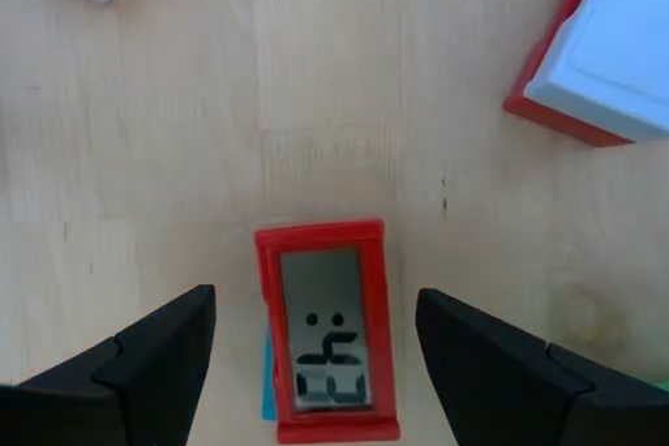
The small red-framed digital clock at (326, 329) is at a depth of 4.6 inches.
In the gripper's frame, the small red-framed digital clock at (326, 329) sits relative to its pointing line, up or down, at 0.4 inches down.
